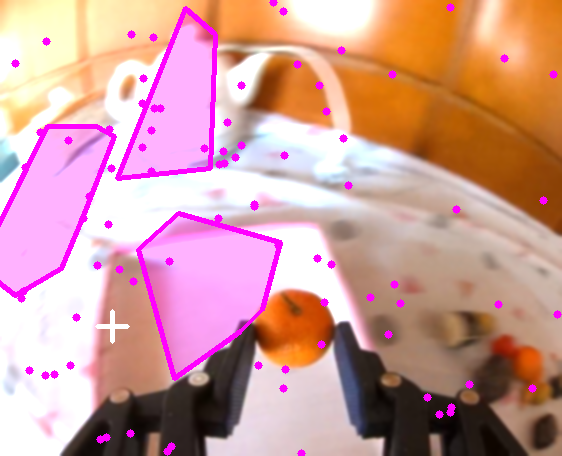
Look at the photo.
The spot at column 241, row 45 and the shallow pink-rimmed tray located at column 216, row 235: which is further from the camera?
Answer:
the spot at column 241, row 45
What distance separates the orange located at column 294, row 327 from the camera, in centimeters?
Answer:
10.0 cm
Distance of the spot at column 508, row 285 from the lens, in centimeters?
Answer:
26.1 cm
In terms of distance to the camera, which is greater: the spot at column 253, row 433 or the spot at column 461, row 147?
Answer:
the spot at column 461, row 147
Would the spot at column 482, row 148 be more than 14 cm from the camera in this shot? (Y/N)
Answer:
Y
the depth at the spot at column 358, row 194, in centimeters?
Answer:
34.2 cm
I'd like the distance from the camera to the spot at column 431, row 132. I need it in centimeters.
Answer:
37.0 cm
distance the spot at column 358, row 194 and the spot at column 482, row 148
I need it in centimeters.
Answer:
25.3 cm
